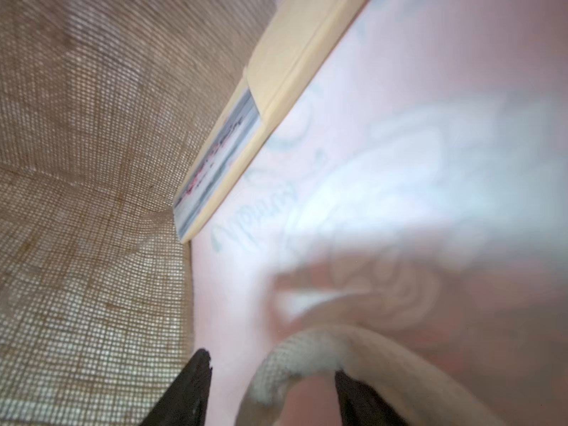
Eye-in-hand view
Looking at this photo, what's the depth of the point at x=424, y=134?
73 mm
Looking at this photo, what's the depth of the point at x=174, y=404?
63 mm
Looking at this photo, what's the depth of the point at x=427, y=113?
73 mm
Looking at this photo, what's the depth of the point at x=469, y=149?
66 mm
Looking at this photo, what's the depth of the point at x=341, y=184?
91 mm
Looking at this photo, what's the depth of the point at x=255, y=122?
130 mm
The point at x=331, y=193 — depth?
93 mm
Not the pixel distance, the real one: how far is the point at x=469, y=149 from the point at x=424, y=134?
12 mm
